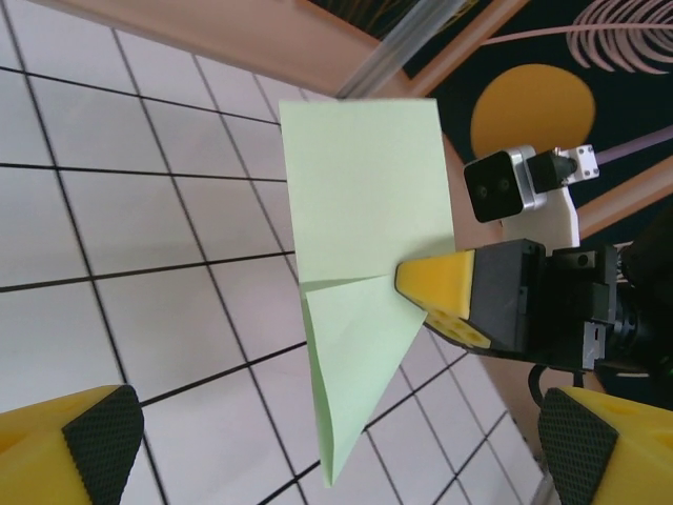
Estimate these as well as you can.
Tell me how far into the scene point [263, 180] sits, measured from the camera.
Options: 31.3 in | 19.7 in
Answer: 19.7 in
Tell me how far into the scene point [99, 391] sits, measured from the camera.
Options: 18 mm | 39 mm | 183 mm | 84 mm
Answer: 84 mm
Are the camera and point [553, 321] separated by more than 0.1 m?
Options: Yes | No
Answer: Yes
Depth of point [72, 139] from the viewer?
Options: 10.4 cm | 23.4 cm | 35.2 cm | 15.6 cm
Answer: 35.2 cm
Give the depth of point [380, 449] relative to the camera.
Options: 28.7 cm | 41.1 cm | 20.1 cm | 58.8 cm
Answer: 41.1 cm
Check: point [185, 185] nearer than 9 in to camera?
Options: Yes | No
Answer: No
